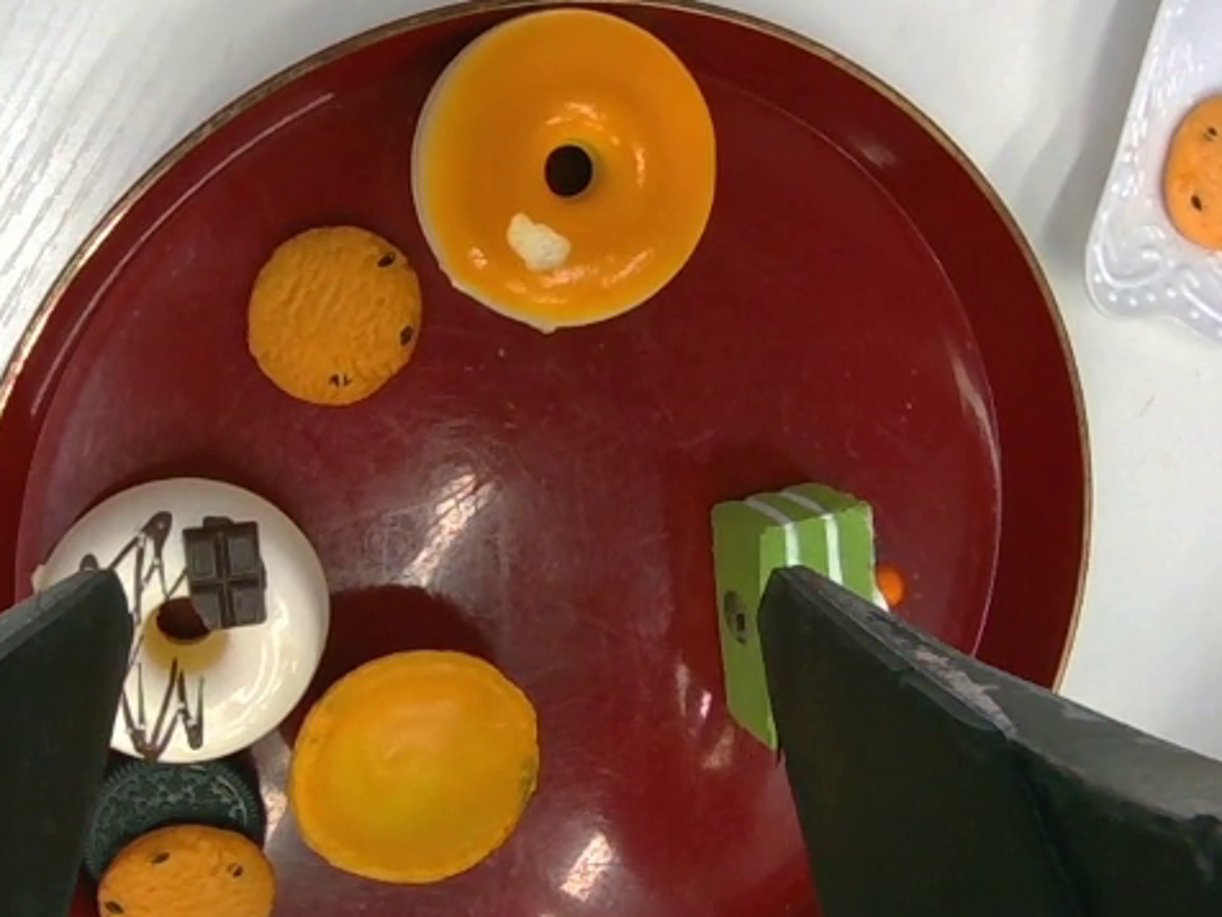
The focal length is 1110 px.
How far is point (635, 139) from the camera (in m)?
0.247
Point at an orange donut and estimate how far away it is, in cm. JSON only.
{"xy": [563, 165], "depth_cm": 25.0}
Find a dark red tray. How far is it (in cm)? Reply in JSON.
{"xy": [843, 358], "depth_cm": 30.8}
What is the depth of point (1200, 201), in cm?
31.3
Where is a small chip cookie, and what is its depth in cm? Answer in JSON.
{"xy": [337, 299], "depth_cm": 26.3}
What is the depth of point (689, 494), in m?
0.306
